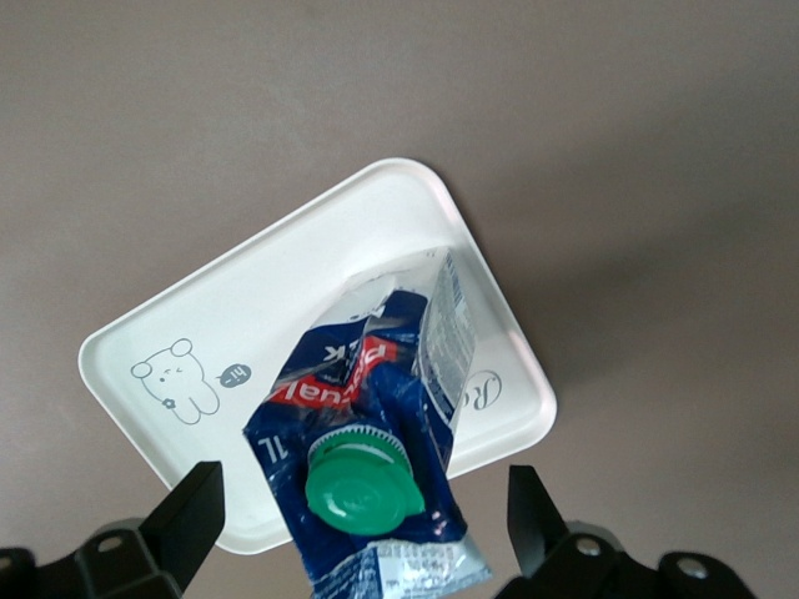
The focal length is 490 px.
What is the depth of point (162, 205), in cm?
32.5
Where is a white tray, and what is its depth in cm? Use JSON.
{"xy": [301, 312], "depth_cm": 33.4}
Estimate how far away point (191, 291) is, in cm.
33.8
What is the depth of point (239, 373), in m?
0.354
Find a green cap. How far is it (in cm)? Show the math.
Position in the image: (360, 491)
Edge pixels: (307, 505), (407, 462)
Span in pixels = √((407 - 307)² + (505 - 462)²) = 109 px
Physical span ≈ 3.1 cm
Depth = focal length · physical span / span in pixels = 490 · 3.1 / 109 = 13.9 cm
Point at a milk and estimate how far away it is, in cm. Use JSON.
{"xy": [375, 424], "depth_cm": 13.8}
